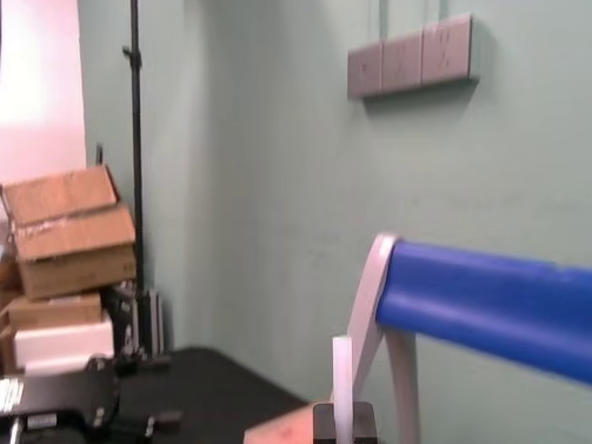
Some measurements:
Check whether the distance from the camera to the spot at pixel (559,13) is below 30 centimeters. Yes or no?
no
depth of the spot at pixel (2,365)
around 202.6 centimeters
is the spot at pixel (237,171) more distant from the lens than the rod at pixel (341,388)
Yes or no? (Use 'can't see it' if it's out of view.)
yes
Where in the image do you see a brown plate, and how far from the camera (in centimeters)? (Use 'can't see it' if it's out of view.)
can't see it
